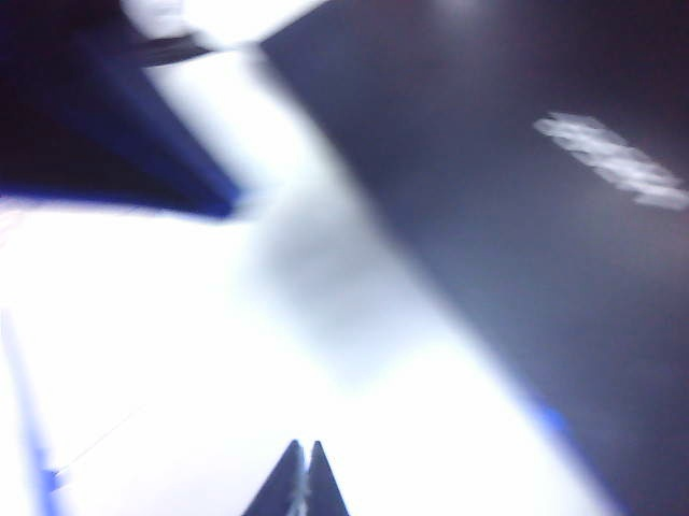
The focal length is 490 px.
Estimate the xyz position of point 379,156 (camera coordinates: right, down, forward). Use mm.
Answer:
(12, -43, 210)

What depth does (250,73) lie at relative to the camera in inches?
10.75

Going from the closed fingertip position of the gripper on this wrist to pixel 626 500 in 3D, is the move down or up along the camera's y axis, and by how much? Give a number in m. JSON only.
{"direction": "down", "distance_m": 0.025}

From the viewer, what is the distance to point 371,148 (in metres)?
0.213

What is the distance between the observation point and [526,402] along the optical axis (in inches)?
5.70

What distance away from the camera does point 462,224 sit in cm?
18.0

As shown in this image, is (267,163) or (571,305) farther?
(267,163)

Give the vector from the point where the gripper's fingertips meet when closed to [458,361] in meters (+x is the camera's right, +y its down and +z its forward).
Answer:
(0.044, -0.003, 0.065)

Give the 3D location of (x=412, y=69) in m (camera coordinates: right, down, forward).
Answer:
(0.029, -0.089, 0.233)

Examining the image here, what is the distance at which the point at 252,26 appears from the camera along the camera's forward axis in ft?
0.975

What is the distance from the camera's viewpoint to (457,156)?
198 mm

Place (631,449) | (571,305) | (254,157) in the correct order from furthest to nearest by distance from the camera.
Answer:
(254,157)
(571,305)
(631,449)

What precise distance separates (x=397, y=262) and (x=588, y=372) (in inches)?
2.88

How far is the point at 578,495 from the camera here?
0.434 ft

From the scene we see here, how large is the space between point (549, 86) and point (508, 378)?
12.5 cm

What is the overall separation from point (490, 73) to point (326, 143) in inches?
3.09

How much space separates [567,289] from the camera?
0.515 feet

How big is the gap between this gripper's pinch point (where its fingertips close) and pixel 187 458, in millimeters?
95

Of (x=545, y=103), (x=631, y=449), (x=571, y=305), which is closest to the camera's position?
(x=631, y=449)

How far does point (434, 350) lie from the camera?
0.165 m

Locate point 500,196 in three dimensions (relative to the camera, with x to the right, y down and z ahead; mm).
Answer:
(56, -22, 182)

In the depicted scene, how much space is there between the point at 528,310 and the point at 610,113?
89 millimetres

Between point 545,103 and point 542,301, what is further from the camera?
point 545,103

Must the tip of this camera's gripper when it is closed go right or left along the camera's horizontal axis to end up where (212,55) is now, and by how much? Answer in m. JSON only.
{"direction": "left", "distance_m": 0.074}

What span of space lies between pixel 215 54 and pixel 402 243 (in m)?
0.190

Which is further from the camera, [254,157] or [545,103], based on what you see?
[254,157]

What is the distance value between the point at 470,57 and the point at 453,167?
0.214 feet
